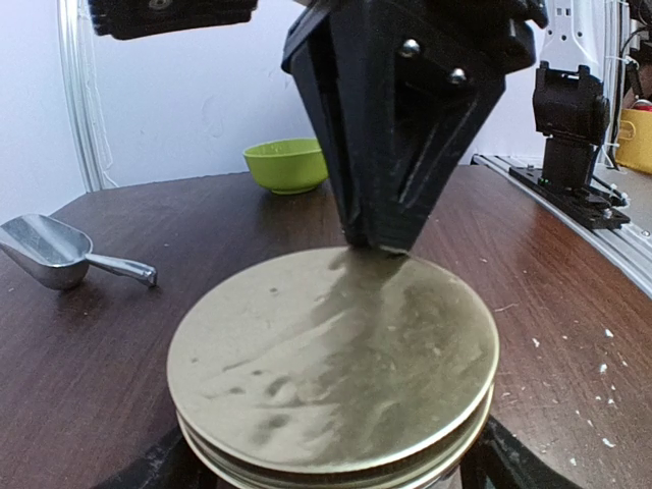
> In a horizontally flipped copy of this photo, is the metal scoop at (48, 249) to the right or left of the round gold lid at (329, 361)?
Right.
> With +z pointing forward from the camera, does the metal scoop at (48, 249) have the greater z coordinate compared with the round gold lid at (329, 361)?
Yes.
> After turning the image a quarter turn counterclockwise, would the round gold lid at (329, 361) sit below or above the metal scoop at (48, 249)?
Above.
